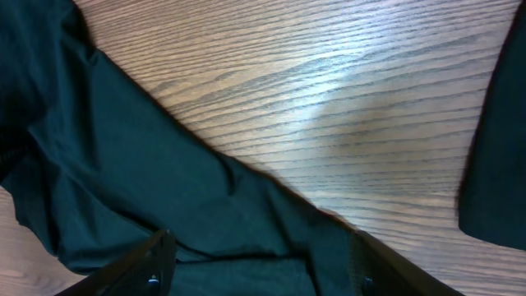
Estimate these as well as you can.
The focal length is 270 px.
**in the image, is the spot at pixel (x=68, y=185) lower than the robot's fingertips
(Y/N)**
N.

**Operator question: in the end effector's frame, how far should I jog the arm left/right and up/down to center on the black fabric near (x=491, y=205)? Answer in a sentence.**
The alignment correction needed for the black fabric near (x=491, y=205) in the gripper's frame is 0.172 m right and 0.050 m down.

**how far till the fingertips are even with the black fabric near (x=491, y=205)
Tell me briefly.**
Roughly 0.090 m.

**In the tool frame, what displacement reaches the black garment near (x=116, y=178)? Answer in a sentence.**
You'd move 0.180 m left, 0.100 m down and 0.209 m forward.

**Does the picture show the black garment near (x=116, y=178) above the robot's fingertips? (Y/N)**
Y.

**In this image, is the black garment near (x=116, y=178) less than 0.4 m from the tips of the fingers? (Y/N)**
Y

